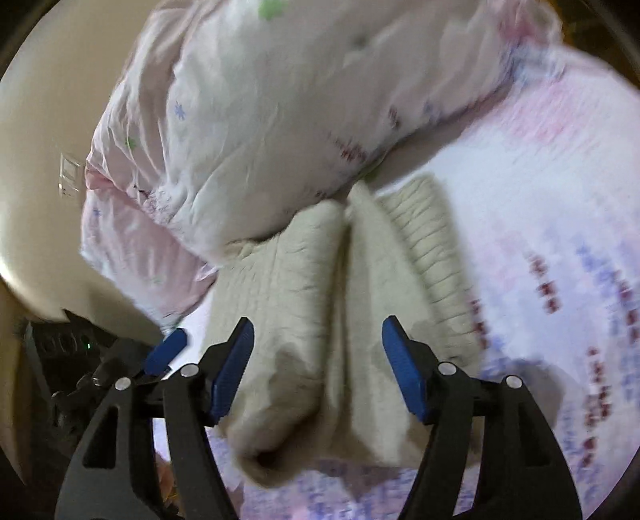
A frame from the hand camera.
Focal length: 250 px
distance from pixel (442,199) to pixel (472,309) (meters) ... 0.096
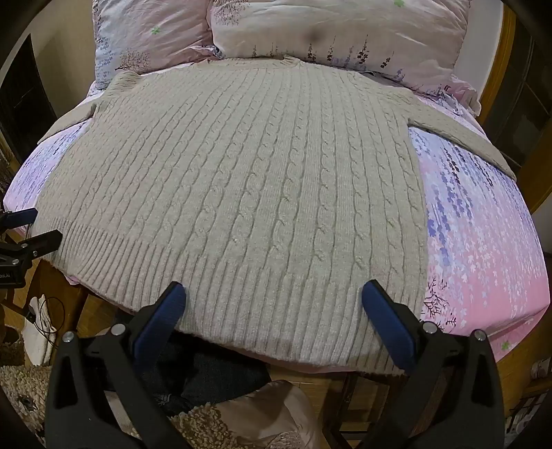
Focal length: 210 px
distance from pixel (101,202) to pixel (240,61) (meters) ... 0.386
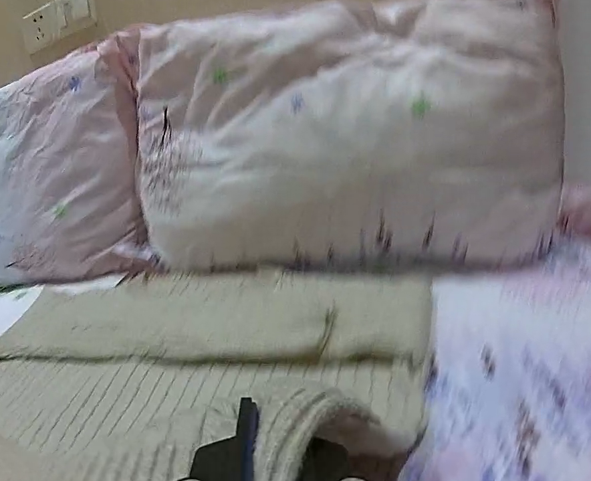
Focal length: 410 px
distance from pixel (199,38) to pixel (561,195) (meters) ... 0.501
